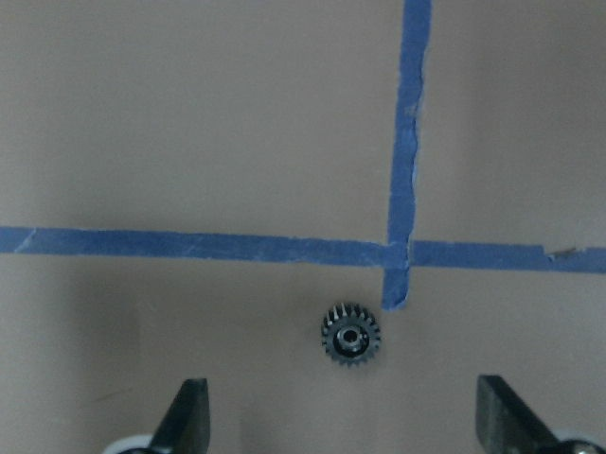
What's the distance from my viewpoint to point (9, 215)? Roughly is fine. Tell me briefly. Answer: The z-distance from the camera to point (9, 215) is 163 millimeters.
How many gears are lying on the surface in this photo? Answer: There is one gear on the surface.
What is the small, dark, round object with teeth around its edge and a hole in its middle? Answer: A gear
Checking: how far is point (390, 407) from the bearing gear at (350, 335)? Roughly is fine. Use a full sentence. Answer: Going straight from point (390, 407) to the bearing gear at (350, 335) covers 37 millimeters.
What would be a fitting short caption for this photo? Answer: Small dark gear beside crossing blue tape
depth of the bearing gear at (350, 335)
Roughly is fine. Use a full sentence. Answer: In this image, the depth of the bearing gear at (350, 335) is roughly 167 millimeters.
